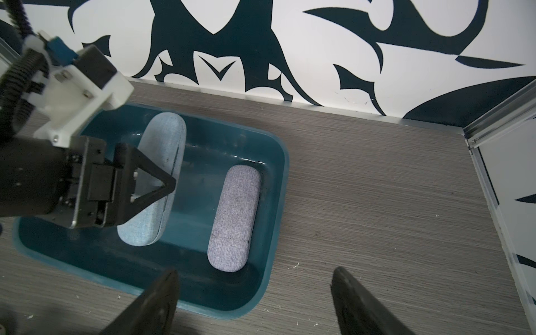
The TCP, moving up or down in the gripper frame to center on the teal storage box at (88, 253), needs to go 14.5 centimeters down.
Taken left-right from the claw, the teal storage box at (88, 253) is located 25.8 centimeters left.
